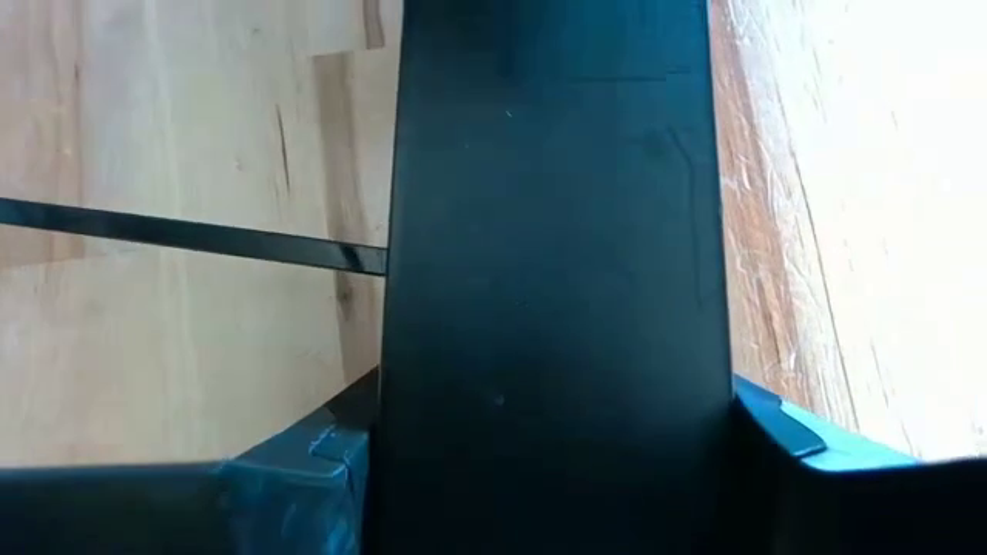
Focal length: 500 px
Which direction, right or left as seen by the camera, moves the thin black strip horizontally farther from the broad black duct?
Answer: left
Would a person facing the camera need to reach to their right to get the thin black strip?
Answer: yes
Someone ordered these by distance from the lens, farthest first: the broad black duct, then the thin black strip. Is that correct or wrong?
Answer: wrong
